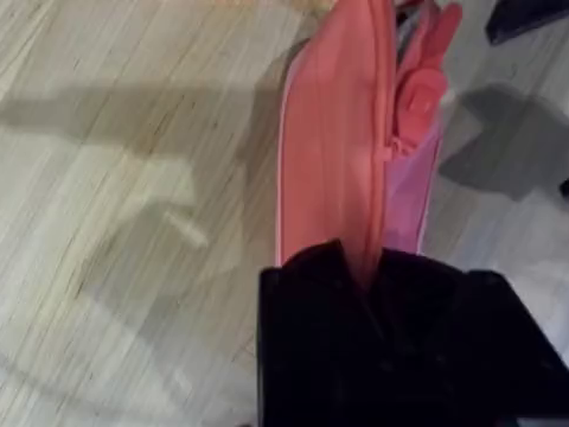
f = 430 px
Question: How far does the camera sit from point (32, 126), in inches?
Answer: 8.8 inches, roughly.

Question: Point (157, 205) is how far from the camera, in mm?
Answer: Approximately 241 millimeters.

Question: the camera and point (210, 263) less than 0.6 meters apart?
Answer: yes

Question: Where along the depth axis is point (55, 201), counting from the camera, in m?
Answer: I'd estimate 0.228 meters.

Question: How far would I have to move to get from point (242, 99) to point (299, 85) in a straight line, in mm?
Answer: Around 36 millimeters.

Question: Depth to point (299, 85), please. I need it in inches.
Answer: It's 9.1 inches away.

